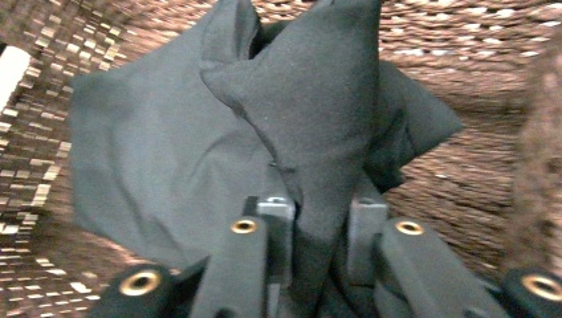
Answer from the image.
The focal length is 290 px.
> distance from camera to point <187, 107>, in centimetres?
18.1 centimetres
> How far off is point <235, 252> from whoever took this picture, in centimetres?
6.2 centimetres
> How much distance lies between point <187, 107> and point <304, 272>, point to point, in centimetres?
13.5 centimetres
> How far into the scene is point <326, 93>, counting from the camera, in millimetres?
76 millimetres
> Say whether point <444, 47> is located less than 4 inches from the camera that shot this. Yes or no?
no
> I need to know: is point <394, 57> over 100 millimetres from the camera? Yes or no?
yes
